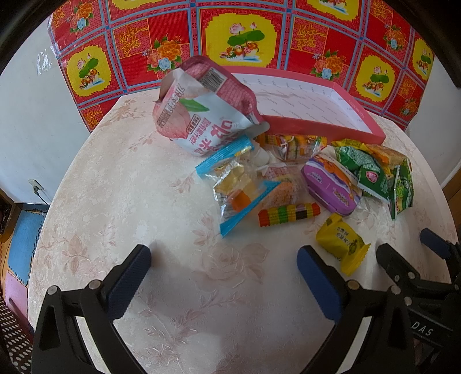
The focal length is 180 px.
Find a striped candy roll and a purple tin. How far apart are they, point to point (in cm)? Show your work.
Striped candy roll: pixel (288, 214), depth ≈ 11.8 cm
Purple tin: pixel (331, 184), depth ≈ 12.3 cm
Gap across the image ≈ 4.8 cm
Depth gap = 12.3 - 11.8 = 0.5 cm
Straight-line distance = √(gap across the image² + depth gap²) = √(4.8² + 0.5²) = 4.8 cm
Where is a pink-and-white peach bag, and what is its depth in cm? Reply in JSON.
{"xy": [202, 115], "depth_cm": 10.1}
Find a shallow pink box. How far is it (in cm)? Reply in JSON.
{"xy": [317, 127], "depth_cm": 15.2}
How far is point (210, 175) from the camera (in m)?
0.14
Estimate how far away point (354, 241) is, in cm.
9.5
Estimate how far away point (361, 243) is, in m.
0.10
